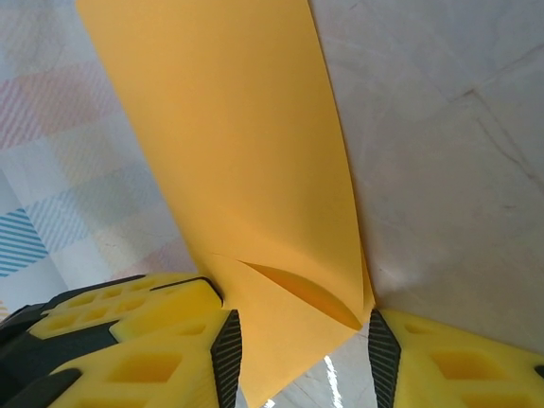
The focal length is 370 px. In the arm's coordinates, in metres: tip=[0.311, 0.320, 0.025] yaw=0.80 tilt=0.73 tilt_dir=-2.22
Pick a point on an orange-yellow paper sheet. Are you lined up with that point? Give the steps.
Orange-yellow paper sheet: at (206, 44)
Where the gripper would land if lowered straight down: (334, 299)
Gap right in the picture ≈ -0.041 m
Gap up in the picture ≈ 0.062 m
Picture right, in the arm's axes = (cos(yaw), sin(yaw)) = (cos(0.80), sin(0.80)) = (0.697, 0.717)
Picture up, in the arm's axes = (-sin(yaw), cos(yaw)) = (-0.717, 0.697)
Move = gap right · picture right + gap up · picture up = -0.041 · (0.697, 0.717) + 0.062 · (-0.717, 0.697) = (-0.073, 0.014) m
Goal = tip + move = (0.311, 0.320) + (-0.073, 0.014) = (0.238, 0.334) m
Length of the move = √((-0.073)² + 0.014²) = 0.074 m
Lined up (within 0.02 m)? 0.074 ≥ 0.02, so no
